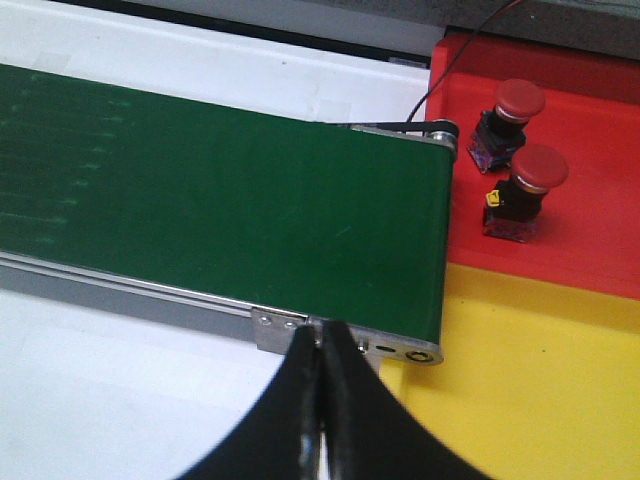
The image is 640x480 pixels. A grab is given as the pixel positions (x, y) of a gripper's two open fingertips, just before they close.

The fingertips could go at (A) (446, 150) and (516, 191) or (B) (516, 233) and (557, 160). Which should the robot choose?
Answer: B

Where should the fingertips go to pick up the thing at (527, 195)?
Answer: [[488, 169], [562, 209]]

